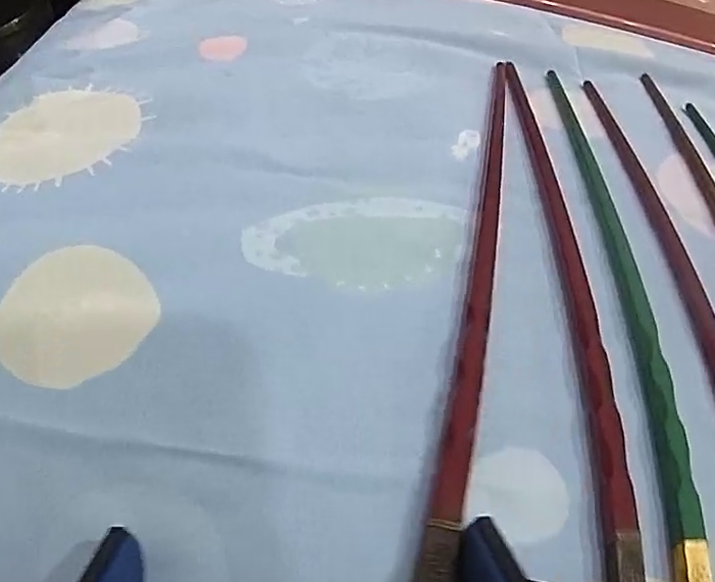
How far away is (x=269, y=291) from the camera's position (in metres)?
0.16

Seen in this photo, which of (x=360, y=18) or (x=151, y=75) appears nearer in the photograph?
(x=151, y=75)

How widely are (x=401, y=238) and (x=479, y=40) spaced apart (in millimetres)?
144

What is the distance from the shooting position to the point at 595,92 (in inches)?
9.68

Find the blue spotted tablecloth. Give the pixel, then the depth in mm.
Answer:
[111, 197], 186 mm

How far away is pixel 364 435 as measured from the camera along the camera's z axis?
137mm

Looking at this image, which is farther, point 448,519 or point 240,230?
point 240,230

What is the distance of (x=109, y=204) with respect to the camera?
0.18 m

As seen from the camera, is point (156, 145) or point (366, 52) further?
point (366, 52)

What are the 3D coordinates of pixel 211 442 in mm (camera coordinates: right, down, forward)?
(-32, 33, 133)

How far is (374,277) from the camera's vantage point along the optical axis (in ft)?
0.55

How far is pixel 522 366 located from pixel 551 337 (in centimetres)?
1.4

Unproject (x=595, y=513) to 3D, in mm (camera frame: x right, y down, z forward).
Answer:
(54, 48, 127)

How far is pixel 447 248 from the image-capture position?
177 millimetres

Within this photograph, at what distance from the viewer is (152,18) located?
27.6cm

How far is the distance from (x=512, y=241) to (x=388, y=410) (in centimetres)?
7.0

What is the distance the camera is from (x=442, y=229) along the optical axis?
18.2 cm

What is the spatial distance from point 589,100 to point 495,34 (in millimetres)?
62
